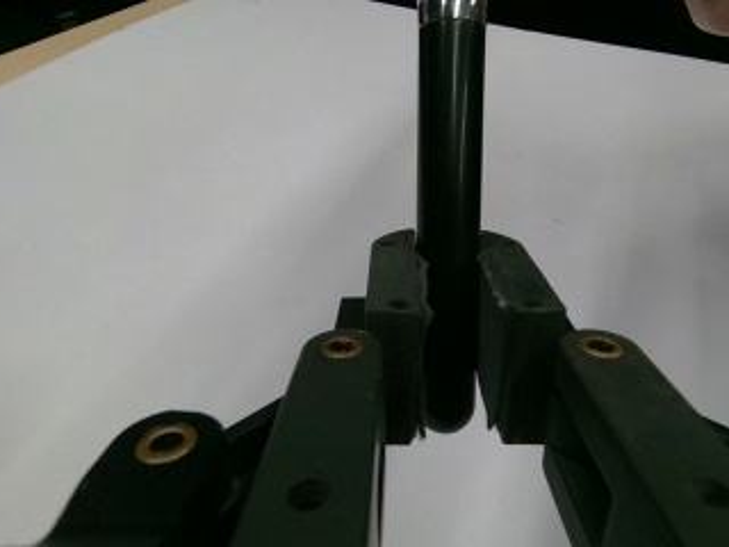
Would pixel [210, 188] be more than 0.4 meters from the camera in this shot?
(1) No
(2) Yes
1
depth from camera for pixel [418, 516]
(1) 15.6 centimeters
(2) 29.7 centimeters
1
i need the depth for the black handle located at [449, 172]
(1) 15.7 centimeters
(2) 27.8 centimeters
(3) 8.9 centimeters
3
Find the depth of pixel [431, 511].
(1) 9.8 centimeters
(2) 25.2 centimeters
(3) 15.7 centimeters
3
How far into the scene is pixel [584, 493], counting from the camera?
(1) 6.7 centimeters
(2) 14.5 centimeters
1
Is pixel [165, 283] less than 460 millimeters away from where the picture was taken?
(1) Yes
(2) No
1
